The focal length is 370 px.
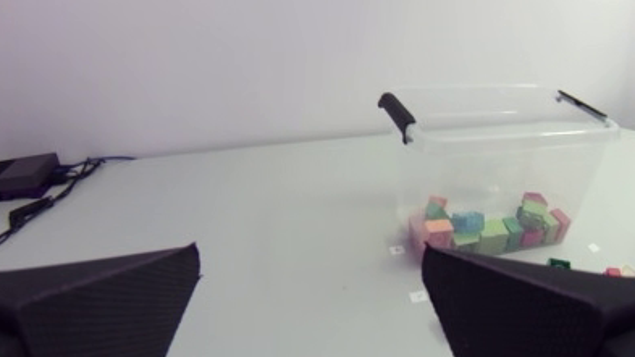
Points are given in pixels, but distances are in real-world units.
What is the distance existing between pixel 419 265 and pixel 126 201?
50.0 centimetres

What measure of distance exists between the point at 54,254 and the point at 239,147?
1.445 feet

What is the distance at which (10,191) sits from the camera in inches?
23.42

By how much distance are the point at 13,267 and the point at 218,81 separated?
52.9 cm

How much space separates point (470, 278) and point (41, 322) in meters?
0.092

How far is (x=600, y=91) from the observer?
817mm

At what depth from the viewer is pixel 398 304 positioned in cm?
37.9

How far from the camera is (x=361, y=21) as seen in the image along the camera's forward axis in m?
0.682

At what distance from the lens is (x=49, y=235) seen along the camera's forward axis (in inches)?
19.92

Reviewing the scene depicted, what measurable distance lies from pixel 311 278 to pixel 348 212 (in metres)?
0.147

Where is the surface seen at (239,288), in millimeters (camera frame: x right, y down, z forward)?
(-91, 131, 413)

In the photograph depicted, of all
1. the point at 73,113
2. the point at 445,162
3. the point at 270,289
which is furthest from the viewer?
the point at 73,113

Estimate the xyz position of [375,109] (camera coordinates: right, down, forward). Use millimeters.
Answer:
(126, -150, 777)

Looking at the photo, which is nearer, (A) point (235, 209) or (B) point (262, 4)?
(A) point (235, 209)

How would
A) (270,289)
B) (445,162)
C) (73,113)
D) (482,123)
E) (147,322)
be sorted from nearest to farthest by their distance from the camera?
(147,322)
(445,162)
(270,289)
(482,123)
(73,113)

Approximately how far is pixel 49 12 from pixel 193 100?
15.76 inches

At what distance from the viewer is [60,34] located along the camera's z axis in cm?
60.2

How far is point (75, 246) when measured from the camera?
481 millimetres

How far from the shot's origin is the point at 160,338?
3.25 inches

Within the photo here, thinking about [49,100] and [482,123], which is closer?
[482,123]

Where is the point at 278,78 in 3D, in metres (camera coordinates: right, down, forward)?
(-0.078, -0.202, 0.719)

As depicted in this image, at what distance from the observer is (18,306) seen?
40 millimetres
